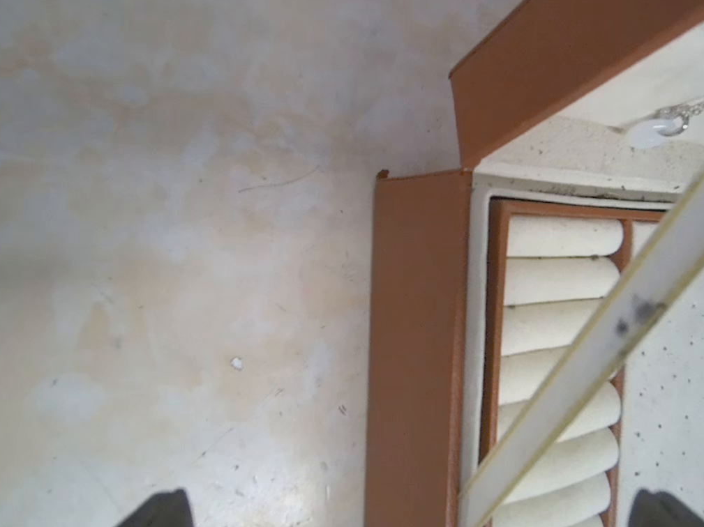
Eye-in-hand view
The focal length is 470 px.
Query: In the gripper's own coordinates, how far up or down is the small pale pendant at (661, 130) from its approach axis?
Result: Up 5.0 cm.
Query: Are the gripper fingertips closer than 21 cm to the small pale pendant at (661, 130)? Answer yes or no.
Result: Yes.
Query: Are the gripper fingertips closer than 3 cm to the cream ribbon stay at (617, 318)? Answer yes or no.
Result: No.
